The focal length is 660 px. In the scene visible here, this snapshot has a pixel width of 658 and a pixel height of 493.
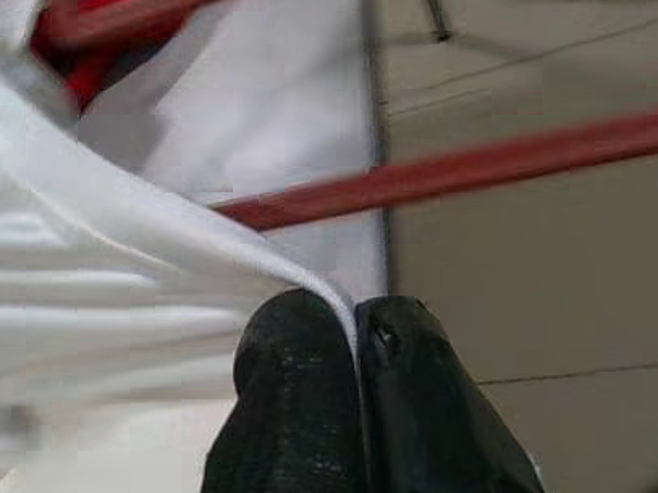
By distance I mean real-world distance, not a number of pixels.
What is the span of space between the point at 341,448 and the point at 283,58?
9.38 inches

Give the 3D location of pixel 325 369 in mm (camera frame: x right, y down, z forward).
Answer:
(0, 14, 71)

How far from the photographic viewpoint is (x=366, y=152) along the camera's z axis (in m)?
0.239

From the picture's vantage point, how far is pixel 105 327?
0.396ft

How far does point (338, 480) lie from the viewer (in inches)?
2.32

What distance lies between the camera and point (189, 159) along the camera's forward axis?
0.270 m

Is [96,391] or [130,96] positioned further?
[130,96]

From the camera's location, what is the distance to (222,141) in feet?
0.877

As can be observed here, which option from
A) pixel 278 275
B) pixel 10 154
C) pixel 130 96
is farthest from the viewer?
pixel 130 96

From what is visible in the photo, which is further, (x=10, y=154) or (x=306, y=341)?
(x=10, y=154)

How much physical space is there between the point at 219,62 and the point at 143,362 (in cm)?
19.7

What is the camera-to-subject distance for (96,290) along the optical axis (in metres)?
0.117

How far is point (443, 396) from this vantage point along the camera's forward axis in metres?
0.067

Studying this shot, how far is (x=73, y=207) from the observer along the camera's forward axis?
111 mm

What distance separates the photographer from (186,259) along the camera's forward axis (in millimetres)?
103

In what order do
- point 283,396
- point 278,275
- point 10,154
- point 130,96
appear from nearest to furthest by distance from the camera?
point 283,396
point 278,275
point 10,154
point 130,96

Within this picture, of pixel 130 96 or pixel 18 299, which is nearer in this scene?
pixel 18 299

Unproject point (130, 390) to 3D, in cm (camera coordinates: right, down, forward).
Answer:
(-4.2, 3.1, 13.5)

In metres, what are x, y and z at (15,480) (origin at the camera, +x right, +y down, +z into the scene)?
(-0.083, 0.062, 0.165)

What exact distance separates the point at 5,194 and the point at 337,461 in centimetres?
9.0

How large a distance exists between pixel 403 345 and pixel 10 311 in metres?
0.092

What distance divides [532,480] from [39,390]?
0.121 meters

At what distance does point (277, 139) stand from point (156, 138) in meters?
0.062
